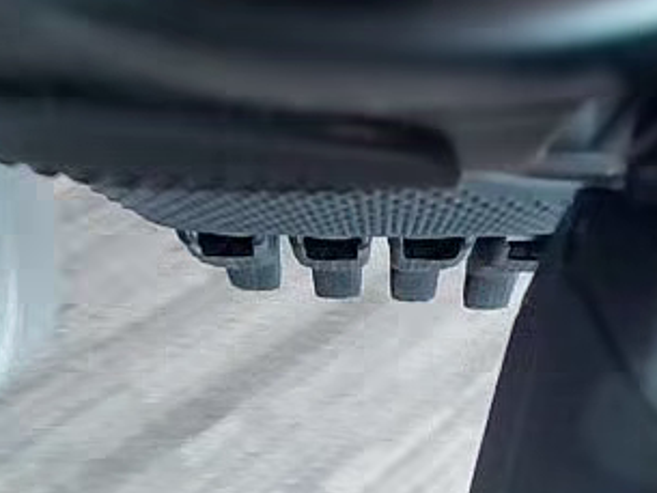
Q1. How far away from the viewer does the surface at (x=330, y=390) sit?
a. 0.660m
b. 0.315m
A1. a.

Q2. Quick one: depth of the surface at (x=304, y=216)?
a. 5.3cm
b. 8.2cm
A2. b.

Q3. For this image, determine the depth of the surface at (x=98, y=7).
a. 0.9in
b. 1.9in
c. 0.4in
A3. b.

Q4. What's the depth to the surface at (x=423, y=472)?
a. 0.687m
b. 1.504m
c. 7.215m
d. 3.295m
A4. a.

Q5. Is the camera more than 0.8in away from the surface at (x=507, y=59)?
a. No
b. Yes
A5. b.

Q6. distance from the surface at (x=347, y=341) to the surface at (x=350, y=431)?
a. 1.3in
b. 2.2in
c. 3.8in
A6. c.

